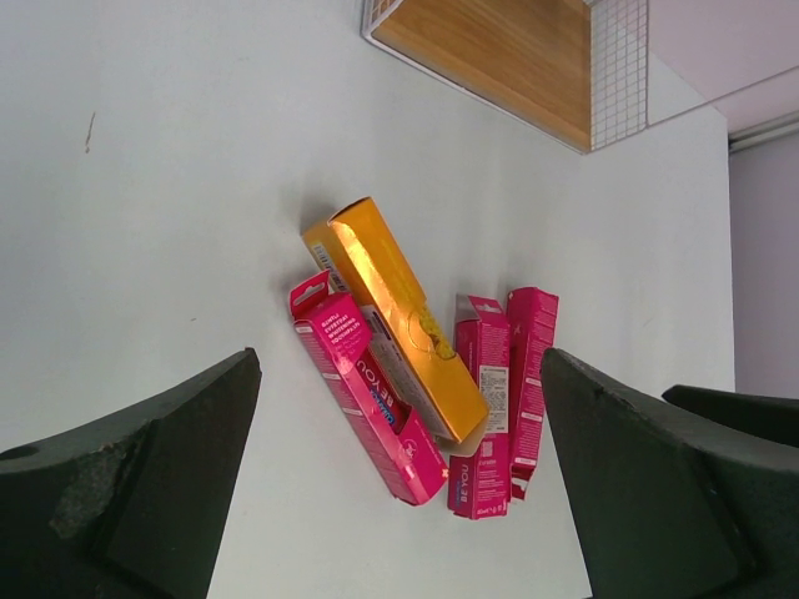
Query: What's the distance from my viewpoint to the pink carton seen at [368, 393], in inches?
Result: Approximately 13.1 in.
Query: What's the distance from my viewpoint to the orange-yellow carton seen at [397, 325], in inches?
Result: Approximately 13.2 in.
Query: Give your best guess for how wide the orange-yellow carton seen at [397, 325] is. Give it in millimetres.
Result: Approximately 54 mm.
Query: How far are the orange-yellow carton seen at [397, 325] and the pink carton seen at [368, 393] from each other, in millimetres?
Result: Approximately 51 mm.
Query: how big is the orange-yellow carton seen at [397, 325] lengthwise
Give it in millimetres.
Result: Approximately 203 mm.
